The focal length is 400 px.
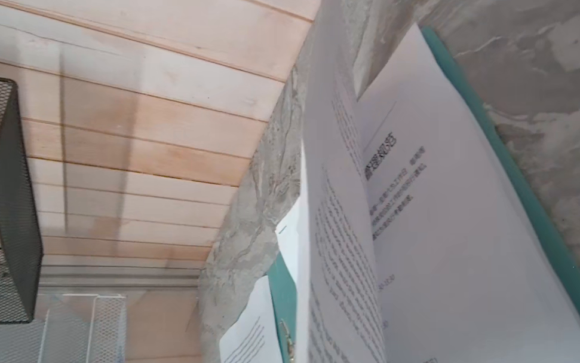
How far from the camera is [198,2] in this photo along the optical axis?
0.40m

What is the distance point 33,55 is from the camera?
1.390 ft

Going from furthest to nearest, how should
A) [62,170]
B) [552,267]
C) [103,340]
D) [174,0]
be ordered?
[103,340]
[62,170]
[174,0]
[552,267]

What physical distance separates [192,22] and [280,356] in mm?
324

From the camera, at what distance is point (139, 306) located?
757mm

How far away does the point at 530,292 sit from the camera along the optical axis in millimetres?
158

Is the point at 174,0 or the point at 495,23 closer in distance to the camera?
the point at 495,23

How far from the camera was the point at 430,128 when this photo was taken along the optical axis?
0.723 ft

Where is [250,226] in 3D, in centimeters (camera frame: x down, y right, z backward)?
(5.5, -5.1, -50.3)

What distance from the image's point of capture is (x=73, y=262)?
72.6 centimetres

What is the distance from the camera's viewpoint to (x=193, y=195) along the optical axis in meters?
0.63

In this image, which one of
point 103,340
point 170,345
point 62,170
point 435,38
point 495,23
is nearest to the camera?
point 495,23

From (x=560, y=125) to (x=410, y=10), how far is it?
12.6 centimetres

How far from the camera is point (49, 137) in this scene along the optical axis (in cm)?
50.9

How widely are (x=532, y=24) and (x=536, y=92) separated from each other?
0.03 metres

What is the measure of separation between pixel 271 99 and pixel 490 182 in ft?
1.16

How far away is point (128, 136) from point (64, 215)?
0.687 feet

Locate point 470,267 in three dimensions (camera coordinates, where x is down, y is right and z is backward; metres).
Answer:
(0.038, 0.084, -0.186)

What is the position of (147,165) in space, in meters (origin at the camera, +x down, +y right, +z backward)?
(-0.019, -0.202, -0.570)

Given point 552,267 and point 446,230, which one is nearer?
point 552,267

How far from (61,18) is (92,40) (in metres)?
0.03

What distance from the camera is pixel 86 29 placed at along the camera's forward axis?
0.41m

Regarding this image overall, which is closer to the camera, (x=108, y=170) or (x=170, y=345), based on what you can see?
(x=108, y=170)
